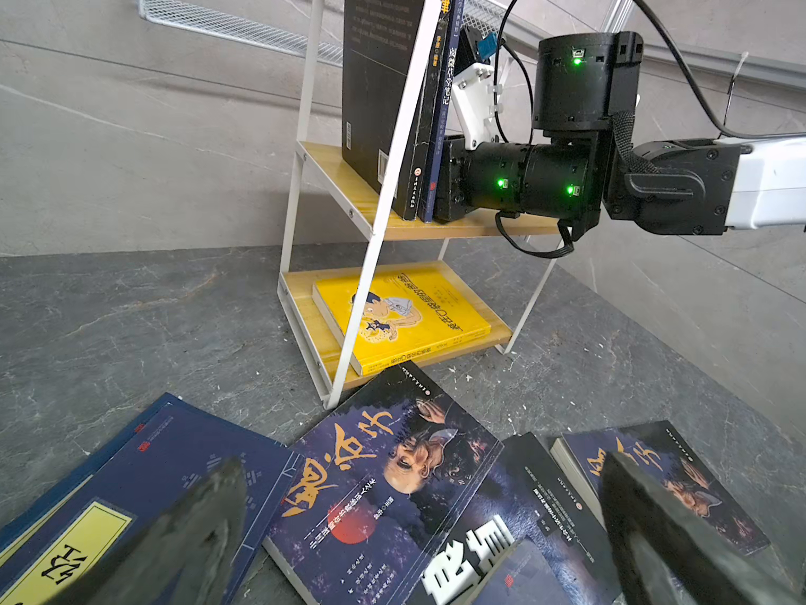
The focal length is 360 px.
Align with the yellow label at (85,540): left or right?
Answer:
left
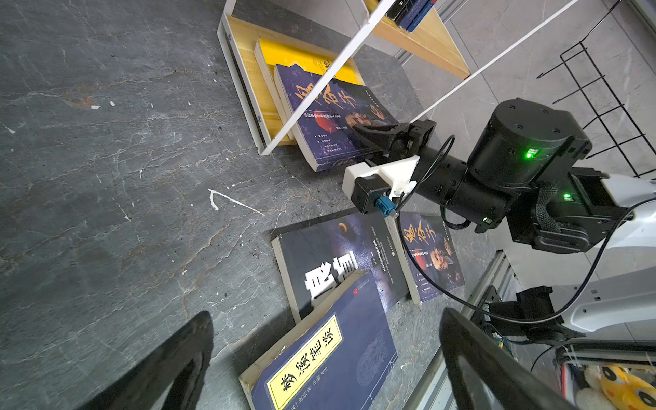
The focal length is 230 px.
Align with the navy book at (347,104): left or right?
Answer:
right
